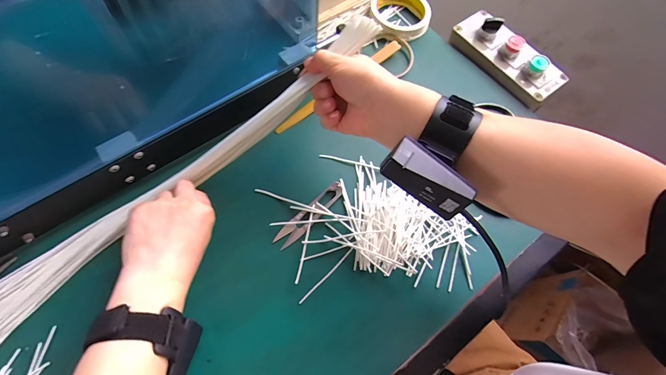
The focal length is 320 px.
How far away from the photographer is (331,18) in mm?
494

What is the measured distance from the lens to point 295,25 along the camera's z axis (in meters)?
0.473

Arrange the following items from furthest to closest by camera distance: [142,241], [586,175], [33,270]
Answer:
[33,270] > [142,241] > [586,175]

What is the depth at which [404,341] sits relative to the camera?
356mm

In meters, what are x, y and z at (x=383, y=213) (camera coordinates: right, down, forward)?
(0.059, 0.031, 0.375)

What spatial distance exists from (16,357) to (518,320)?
3.738 ft

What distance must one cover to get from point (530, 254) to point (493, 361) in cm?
22.5

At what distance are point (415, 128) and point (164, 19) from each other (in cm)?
44.3

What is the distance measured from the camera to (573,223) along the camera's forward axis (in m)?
0.239

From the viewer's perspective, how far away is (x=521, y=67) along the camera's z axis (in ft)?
1.549

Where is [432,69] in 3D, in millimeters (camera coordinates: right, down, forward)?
(162, -193, 521)

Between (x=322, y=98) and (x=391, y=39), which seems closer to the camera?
(x=322, y=98)

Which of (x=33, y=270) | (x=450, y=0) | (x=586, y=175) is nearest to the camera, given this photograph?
(x=586, y=175)

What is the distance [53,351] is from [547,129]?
0.492 metres

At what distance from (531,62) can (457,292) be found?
1.135 feet

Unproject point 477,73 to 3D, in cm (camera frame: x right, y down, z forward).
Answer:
(22.3, -17.6, 49.4)

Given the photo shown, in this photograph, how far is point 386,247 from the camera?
35.9cm

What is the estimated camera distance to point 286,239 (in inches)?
14.43

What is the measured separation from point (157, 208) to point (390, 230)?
0.240m

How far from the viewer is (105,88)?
1.164ft

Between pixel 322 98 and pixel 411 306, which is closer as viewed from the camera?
pixel 322 98

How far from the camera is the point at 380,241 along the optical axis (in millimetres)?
363
